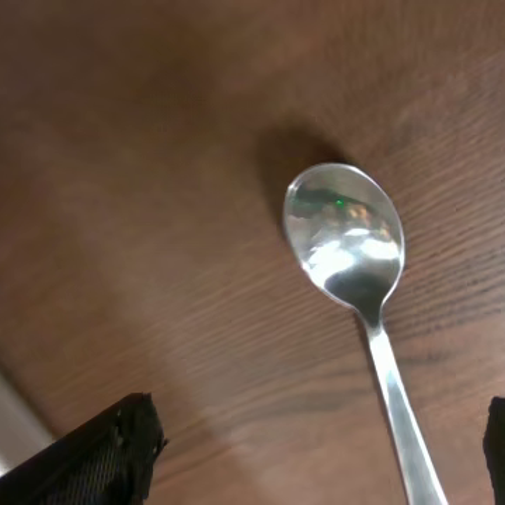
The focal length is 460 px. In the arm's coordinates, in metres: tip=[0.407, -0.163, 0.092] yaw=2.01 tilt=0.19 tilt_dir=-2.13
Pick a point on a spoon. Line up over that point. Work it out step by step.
Spoon: pixel (341, 218)
Where the gripper would land: (342, 280)
Error right in the image ~ 0.000 m
Error up in the image ~ 0.025 m
Image right, in the arm's axes = (cos(yaw), sin(yaw)) = (cos(2.01), sin(2.01)) = (-0.425, 0.905)
Image up, in the arm's axes = (-sin(yaw), cos(yaw)) = (-0.905, -0.425)
Move = error right * image right + error up * image up = 0.000 * (-0.425, 0.905) + 0.025 * (-0.905, -0.425) = (-0.023, -0.011) m
Goal = tip + move = (0.407, -0.163) + (-0.023, -0.011) = (0.384, -0.174) m
Length of the move = sqrt((-0.023)**2 + (-0.011)**2) = 0.025 m
Already lined up (within 0.02 m)? 0.025 >= 0.02, so no
